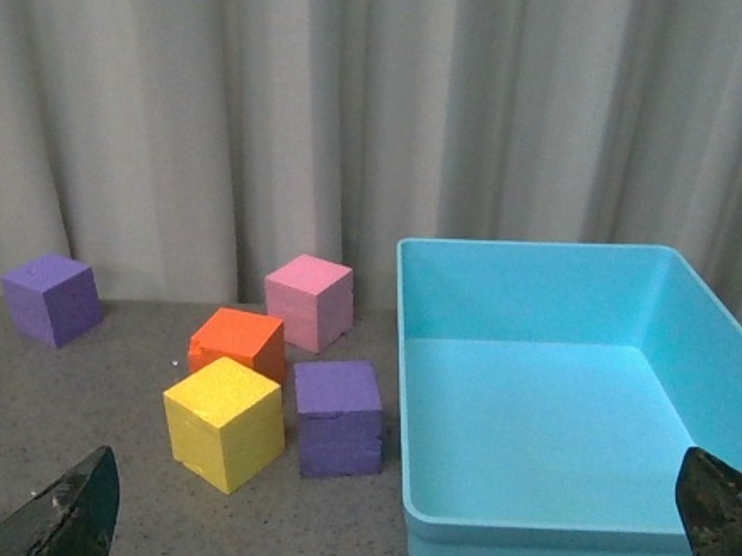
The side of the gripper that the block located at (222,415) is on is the left.
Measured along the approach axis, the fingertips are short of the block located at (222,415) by 11.1 in.
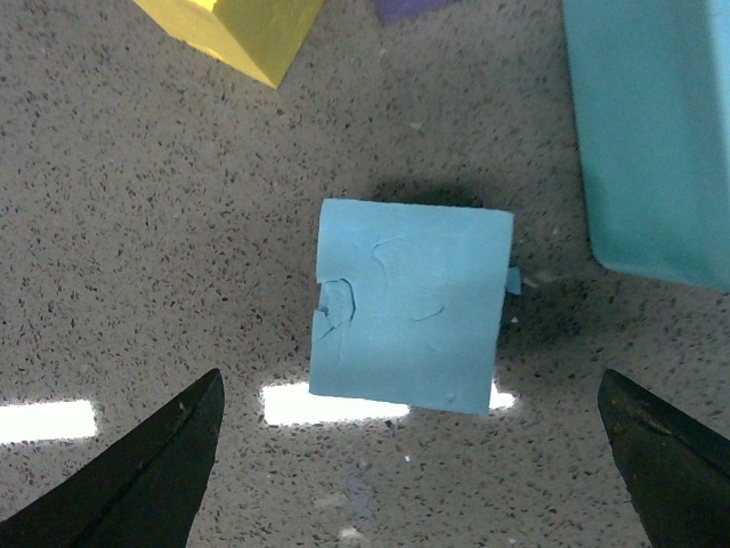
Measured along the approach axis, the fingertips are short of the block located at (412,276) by 1.6 in.
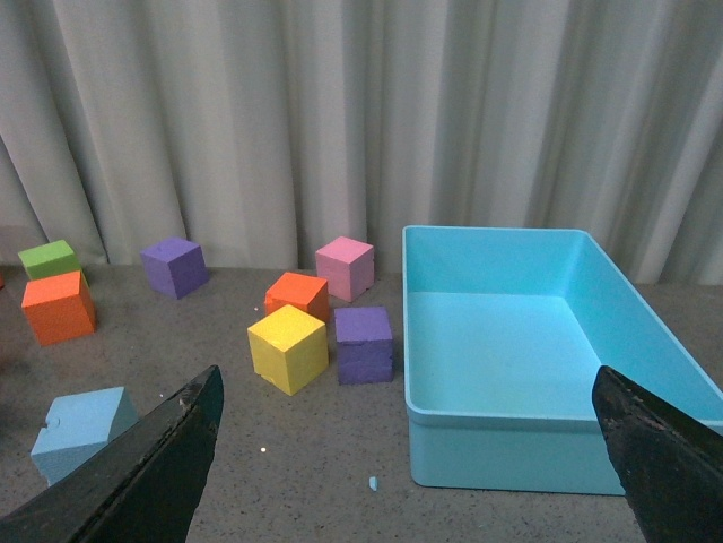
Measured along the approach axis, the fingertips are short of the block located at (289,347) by 10.9 in.
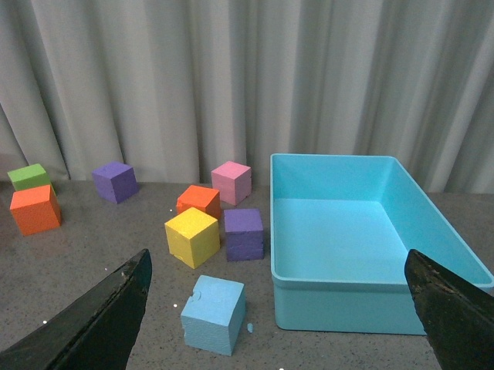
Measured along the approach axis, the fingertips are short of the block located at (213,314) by 6.0 in.
